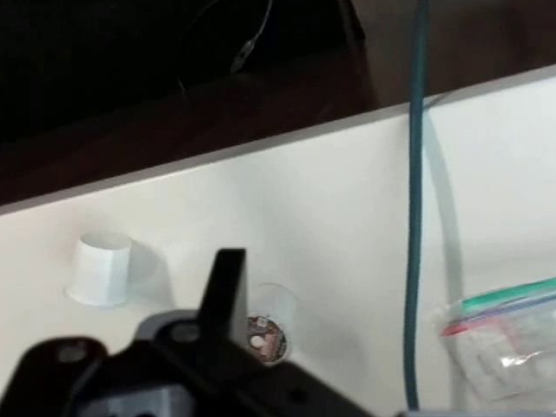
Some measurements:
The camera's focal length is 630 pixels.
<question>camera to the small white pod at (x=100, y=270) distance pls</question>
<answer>46.3 cm</answer>
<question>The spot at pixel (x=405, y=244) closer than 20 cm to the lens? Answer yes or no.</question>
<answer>No</answer>
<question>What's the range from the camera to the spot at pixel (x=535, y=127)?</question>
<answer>39.0 cm</answer>
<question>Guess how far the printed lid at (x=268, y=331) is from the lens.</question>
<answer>43.6 cm</answer>
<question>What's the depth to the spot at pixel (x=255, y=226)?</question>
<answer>46.1 cm</answer>
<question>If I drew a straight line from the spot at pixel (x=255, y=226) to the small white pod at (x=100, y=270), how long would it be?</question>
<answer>11.7 cm</answer>
